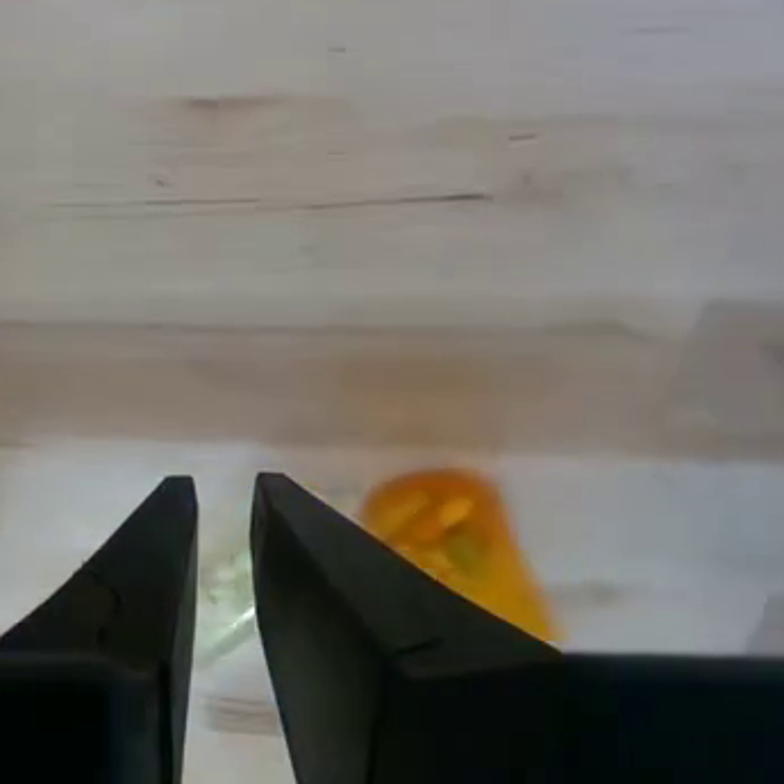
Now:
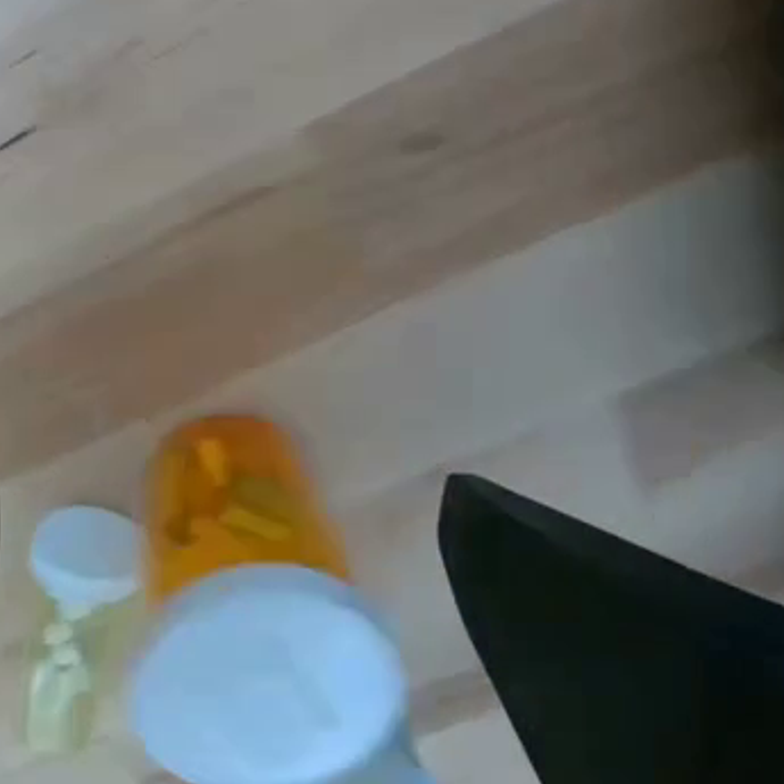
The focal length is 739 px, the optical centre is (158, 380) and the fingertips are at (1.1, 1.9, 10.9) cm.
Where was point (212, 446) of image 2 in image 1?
[464, 503]
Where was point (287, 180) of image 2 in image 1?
[648, 331]
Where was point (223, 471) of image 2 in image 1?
[454, 522]
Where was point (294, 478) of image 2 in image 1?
[501, 549]
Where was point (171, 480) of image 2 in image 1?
[405, 510]
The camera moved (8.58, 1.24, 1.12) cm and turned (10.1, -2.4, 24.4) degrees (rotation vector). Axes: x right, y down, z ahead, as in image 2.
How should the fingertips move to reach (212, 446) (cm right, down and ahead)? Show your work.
Same point in image 1: (464, 503)
Lens distortion: small
Without the rotation = (464, 503) rotated by (-10.1, 2.4, -24.4) degrees = (563, 488)
Disparity in x = 563 - 212 = 351 px
Pixels from centre = 563 - 158 = 405 px
Depth = (focal length · move right - pixels from centre · move ahead) / disparity = (739 · 8.58 - 405 · 1.12) / 351 = (6340.62 - 453.6) / 351 = 5887.02 / 351 = 16.8 cm
Right of the camera = (x - centre x) · depth / focal length = (212 - 158) · 16.8 / 739 = 1.2 cm
Down from the camera = (y - centre y) · depth / focal length = (446 - 380) · 16.8 / 739 = 1.5 cm
Offset = (right, down, depth) - fingertips = (1.2, 1.5, 16.8) - (1.1, 1.9, 10.9) = (0.1, -0.4, 5.9) cm
Would the fingertips close on that exact spot? no
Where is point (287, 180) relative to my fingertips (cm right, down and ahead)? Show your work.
Same point in image 1: (648, 331)
Lens distortion: small
Without the rotation = (648, 331) rotated by (-10.1, 2.4, -24.4) degrees = (644, 251)
Disparity in x = 644 - 287 = 357 px
Pixels from centre = 644 - 158 = 486 px
Depth = (focal length · move right - pixels from centre · move ahead) / disparity = (739 · 8.58 - 486 · 1.12) / 357 = (6340.62 - 544.32) / 357 = 5796.3 / 357 = 16.2 cm
Right of the camera = (x - centre x) · depth / focal length = (287 - 158) · 16.2 / 739 = 2.8 cm
Down from the camera = (y - centre y) · depth / focal length = (180 - 380) · 16.2 / 739 = -4.4 cm
Offset = (right, down, depth) - fingertips = (2.8, -4.4, 16.2) - (1.1, 1.9, 10.9) = (1.7, -6.3, 5.3) cm
Would the fingertips close on that exact spot? no
